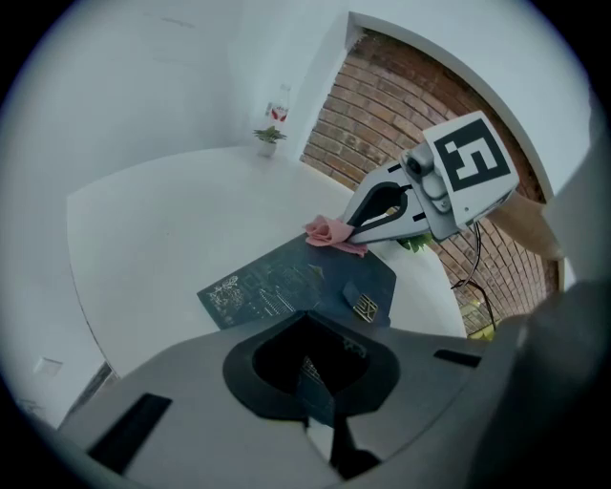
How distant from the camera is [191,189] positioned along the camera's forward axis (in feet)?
0.574

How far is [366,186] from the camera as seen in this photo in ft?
0.548

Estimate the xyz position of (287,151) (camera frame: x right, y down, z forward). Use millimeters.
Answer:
(-70, -403, 575)

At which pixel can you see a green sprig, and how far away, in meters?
(271, 134), 0.348 meters

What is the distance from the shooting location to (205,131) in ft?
1.041

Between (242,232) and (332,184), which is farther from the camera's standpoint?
(332,184)

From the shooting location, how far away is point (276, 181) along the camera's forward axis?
28.8 centimetres

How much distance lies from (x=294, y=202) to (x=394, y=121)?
61.8cm

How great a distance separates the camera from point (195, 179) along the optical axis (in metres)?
0.195

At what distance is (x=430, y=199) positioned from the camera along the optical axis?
113mm

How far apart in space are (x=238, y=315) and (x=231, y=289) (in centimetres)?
2.1

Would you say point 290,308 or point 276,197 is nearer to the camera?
point 290,308

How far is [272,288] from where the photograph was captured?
0.380 ft

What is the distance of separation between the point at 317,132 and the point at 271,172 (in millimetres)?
463

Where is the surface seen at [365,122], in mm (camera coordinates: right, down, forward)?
(264, -514, 487)

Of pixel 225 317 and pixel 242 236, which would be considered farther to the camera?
pixel 242 236

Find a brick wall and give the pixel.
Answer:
[382,114]

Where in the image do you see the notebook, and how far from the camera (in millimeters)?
[287, 282], 126 millimeters

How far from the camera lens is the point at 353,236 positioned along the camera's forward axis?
0.581ft

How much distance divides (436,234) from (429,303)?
0.620 feet
